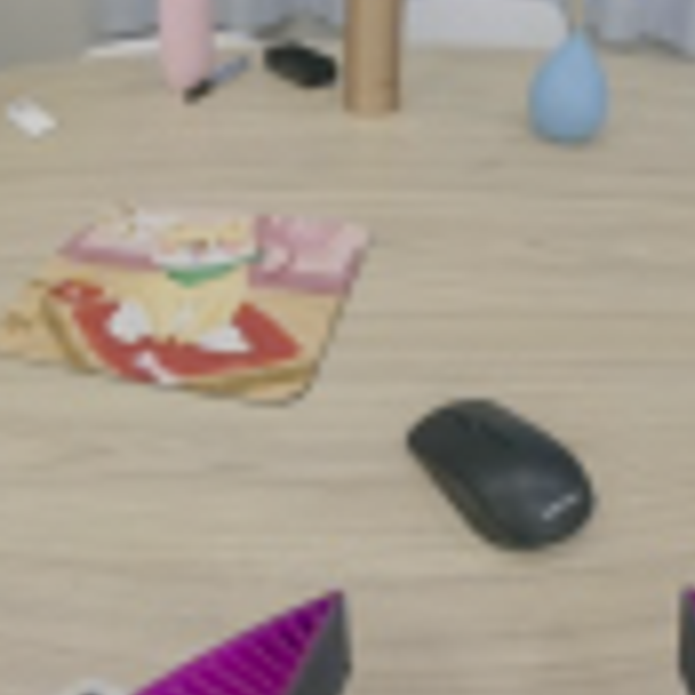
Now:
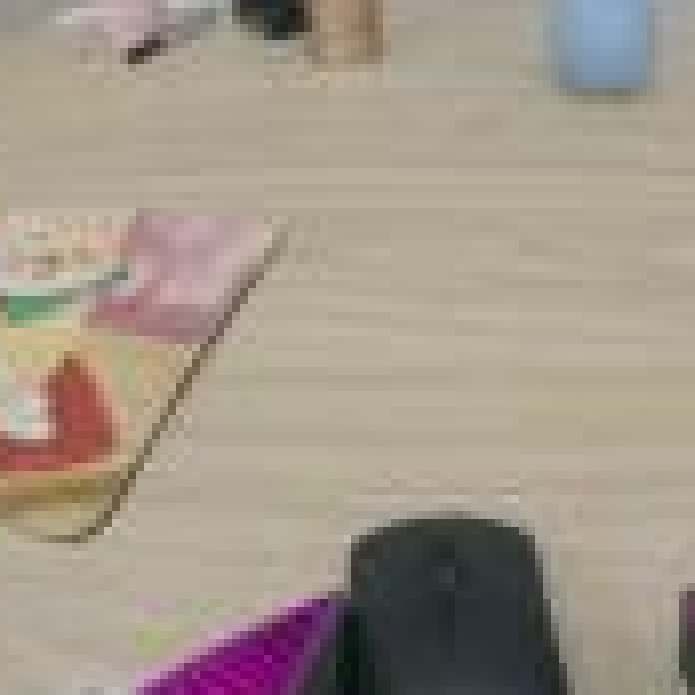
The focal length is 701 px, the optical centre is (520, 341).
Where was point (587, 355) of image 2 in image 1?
[573, 304]
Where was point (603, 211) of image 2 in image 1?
[574, 223]
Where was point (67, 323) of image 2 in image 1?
[233, 285]
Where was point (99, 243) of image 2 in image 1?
[234, 235]
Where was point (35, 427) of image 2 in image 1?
[234, 343]
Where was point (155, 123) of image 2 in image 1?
[238, 152]
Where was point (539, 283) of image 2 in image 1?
[540, 265]
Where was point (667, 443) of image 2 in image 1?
[623, 348]
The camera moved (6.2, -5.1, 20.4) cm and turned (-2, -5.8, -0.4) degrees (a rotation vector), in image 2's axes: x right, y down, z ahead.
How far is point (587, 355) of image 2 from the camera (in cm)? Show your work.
Same point in image 1: (573, 304)
Lens distortion: small
With the camera's turn undone = (573, 304) rotated by (2, 5.8, 0.4) degrees = (646, 279)
Shift in y = 279 - 355 = -76 px
Pixels from centre = 279 - 341 = -62 px
Depth = (focal length · move down - pixels from centre · move ahead) / shift = (701 · (-5.1) - (-62) · 20.4) / (-76) = (-3575.1 - (-1264.8)) / (-76) = -2310.3 / (-76) = 30.4 cm
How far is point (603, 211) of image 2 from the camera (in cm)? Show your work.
Same point in image 1: (574, 223)
Lens distortion: small
With the camera's turn undone = (574, 223) rotated by (2, 5.8, 0.4) degrees = (648, 197)
Shift in x = 648 - 603 = 45 px
Pixels from centre = 648 - 520 = 128 px
Depth = (focal length · move right - pixels from centre · move ahead) / shift = (701 · 6.2 - 128 · 20.4) / 45 = (4346.2 - 2611.2) / 45 = 1735 / 45 = 38.6 cm
